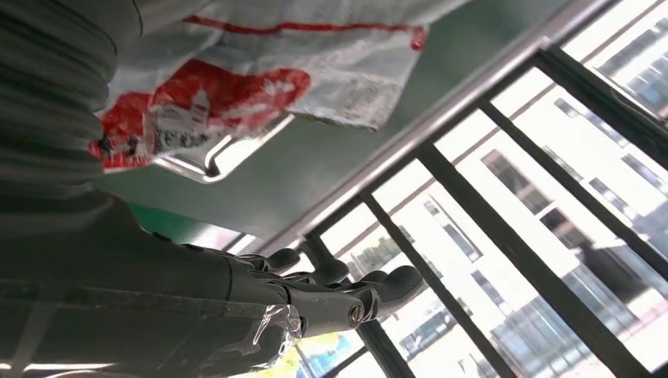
Input: Looking at this photo, what's the depth of the spot at pixel (393,352)? A rough figure will do.
Output: approximately 3.2 m
Input: Can you tell how far the spot at pixel (406,349) is from the camera? A rough figure will do.
Output: approximately 3.3 m
Input: Camera distance of the spot at pixel (420,264)? A rough figure will do.
Output: approximately 3.4 m
Input: Depth estimate for the spot at pixel (469,301), please. A rough figure will do.
Output: approximately 3.2 m
